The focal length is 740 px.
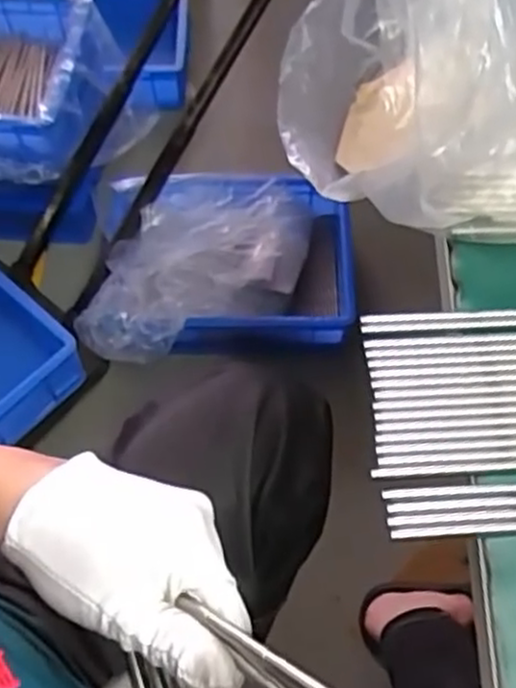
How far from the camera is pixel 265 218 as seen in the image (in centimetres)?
118.4

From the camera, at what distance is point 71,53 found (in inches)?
41.35

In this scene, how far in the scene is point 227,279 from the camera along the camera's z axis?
1154 millimetres

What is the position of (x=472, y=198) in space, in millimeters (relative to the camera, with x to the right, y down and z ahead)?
(132, -90, 448)

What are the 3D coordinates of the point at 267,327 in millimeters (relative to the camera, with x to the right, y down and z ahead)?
(15, -27, 1147)

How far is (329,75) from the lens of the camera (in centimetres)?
51.3

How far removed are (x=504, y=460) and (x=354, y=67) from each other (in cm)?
30.3

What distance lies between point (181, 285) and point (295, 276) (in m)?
0.202

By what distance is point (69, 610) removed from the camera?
28.7 cm

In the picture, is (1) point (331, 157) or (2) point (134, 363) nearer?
(1) point (331, 157)

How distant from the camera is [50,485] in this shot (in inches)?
11.79

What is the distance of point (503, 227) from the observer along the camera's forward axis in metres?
0.446

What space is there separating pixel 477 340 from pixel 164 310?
744mm

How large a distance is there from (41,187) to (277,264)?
0.385 meters

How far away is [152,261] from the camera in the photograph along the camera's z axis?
1.106 m

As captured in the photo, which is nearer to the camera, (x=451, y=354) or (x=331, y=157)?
(x=451, y=354)

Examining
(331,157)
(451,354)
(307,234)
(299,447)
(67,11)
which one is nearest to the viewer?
(451,354)

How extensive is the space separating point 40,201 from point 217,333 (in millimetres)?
349

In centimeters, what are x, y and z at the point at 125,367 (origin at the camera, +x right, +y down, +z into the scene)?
(-19.9, 3.4, 111.0)

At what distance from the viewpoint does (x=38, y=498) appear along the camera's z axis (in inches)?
11.61

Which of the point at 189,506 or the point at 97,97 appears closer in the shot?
the point at 189,506

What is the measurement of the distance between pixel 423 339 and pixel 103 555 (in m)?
0.215

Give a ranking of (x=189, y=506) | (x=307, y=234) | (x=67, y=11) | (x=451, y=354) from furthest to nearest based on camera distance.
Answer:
(x=307, y=234)
(x=67, y=11)
(x=451, y=354)
(x=189, y=506)
